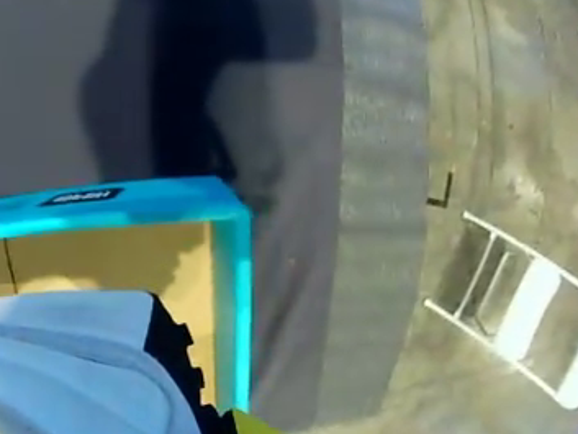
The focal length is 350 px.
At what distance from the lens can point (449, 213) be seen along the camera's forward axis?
1330mm

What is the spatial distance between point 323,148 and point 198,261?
0.162 metres

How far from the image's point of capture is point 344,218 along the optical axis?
35.6cm

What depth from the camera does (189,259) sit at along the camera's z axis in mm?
314

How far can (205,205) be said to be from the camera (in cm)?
17.9

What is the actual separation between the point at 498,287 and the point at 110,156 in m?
1.883

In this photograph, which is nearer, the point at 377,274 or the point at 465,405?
the point at 377,274

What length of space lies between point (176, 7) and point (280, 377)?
0.406 meters

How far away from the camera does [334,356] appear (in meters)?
0.392

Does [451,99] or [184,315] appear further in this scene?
[451,99]

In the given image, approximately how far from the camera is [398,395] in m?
1.502

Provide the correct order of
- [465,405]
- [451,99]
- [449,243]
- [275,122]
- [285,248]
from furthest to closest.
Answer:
[465,405], [449,243], [451,99], [285,248], [275,122]

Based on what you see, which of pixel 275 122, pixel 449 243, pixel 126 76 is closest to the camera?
pixel 126 76

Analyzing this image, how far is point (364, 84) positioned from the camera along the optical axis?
1.096 feet

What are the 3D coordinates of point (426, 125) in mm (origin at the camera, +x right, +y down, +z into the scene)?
(161, -108, 368)

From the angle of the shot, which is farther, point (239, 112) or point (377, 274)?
point (377, 274)

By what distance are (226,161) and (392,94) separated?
0.631 ft

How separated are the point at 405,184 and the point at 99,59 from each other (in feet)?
1.077

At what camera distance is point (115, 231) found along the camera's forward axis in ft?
0.941

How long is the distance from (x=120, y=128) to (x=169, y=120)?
44mm

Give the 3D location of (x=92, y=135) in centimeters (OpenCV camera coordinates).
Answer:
(-16.7, -7.9, 26.6)

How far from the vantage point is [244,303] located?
0.630ft

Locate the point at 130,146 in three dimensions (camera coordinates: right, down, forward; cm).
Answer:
(-13.5, -6.6, 27.9)
